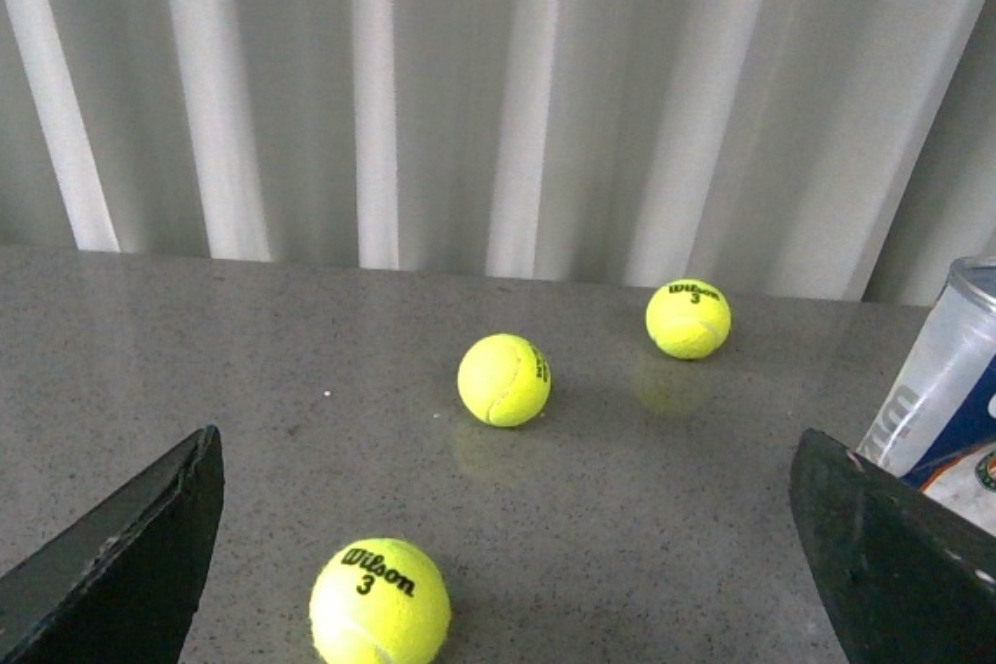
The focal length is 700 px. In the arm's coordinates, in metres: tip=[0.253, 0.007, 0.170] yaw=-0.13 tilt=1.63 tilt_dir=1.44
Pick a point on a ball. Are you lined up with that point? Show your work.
Ball: at (380, 612)
Going straight down, the gripper lands: below the picture
Offset right in the picture: about -0.028 m
Offset up in the picture: about 0.139 m
Picture right, in the arm's axes = (cos(yaw), sin(yaw)) = (cos(-0.13), sin(-0.13)) = (0.992, -0.130)
Picture up, in the arm's axes = (-sin(yaw), cos(yaw)) = (0.130, 0.992)
Move = offset right * picture right + offset up * picture up = -0.028 * (0.992, -0.130) + 0.139 * (0.130, 0.992) = (-0.010, 0.142) m
Goal = tip + move = (0.253, 0.007) + (-0.010, 0.142) = (0.243, 0.149) m
Length of the move = sqrt((-0.010)^2 + 0.142^2) = 0.142 m
Lined up (within 0.02 m)? 0.142 >= 0.02, so no
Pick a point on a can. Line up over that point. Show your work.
Can: at (947, 397)
Going straight down, the gripper lands: below the picture
Offset right in the picture: about 0.232 m
Offset up in the picture: about 0.185 m
Picture right, in the arm's axes = (cos(yaw), sin(yaw)) = (cos(-0.13), sin(-0.13)) = (0.992, -0.130)
Picture up, in the arm's axes = (-sin(yaw), cos(yaw)) = (0.130, 0.992)
Move = offset right * picture right + offset up * picture up = 0.232 * (0.992, -0.130) + 0.185 * (0.130, 0.992) = (0.254, 0.153) m
Goal = tip + move = (0.253, 0.007) + (0.254, 0.153) = (0.507, 0.160) m
Length of the move = sqrt(0.254^2 + 0.153^2) = 0.297 m
Lined up before moving (within 0.02 m)? 0.297 >= 0.02, so no
